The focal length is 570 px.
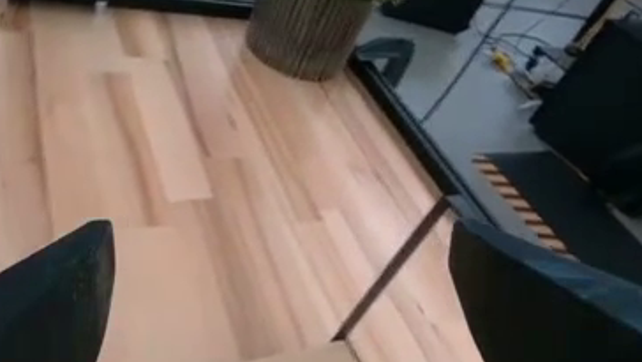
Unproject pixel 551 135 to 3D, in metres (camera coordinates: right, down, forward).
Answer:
(1.008, -0.210, 2.711)

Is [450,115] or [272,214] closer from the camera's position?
[272,214]

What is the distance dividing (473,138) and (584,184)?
49.6 centimetres

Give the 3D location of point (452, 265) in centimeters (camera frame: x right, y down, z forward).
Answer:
(2.4, 1.6, 11.4)

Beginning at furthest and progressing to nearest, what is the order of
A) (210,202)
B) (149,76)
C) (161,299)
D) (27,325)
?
1. (149,76)
2. (210,202)
3. (161,299)
4. (27,325)

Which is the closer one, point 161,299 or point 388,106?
point 161,299

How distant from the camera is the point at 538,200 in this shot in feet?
7.706

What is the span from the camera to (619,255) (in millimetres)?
2280

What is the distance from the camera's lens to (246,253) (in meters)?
0.458

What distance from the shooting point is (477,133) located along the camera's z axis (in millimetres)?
2578

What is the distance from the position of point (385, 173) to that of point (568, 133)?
2.281 m

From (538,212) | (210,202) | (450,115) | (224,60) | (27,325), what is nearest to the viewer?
(27,325)

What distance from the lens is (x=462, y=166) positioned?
233.6 centimetres

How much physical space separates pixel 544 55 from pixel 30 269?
349.6 cm

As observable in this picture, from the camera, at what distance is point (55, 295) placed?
0.246 ft

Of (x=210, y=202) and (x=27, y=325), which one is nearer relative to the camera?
(x=27, y=325)

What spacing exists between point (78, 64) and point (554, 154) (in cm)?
248.9

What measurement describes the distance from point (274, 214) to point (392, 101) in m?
0.257

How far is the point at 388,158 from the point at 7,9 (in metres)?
0.441

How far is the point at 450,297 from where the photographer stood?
1.689 ft

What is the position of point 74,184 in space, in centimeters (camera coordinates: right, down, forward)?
(-19.7, 0.3, 43.6)

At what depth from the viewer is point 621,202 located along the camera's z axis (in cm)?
252.5

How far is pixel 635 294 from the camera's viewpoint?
0.082 meters
